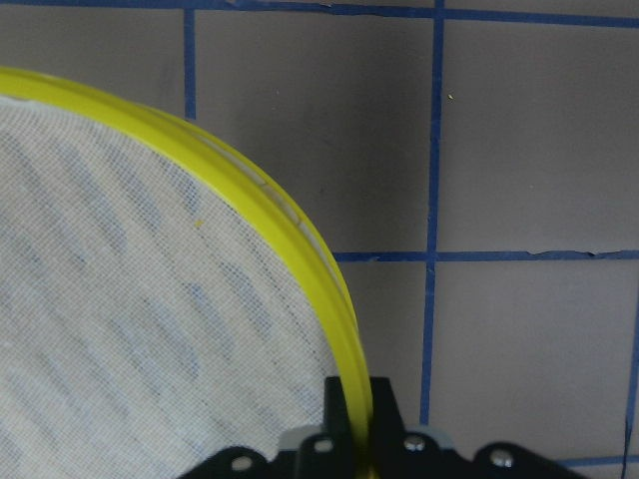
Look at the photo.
how far away is the surface at (154, 415) from the surface at (291, 42)
1) 14in
2) 152in
3) 32in
4) 70in
1)

Can you tell if the surface at (396, 198) is closer to the camera than the surface at (118, 187)?
1) No
2) Yes
1)

Straight-line distance, the surface at (118, 187) to the surface at (533, 347)?
1) 44in
2) 29in
3) 19in
3)

Can you measure the surface at (396, 198) to the surface at (439, 399)?
1) 13in
2) 9in
2)

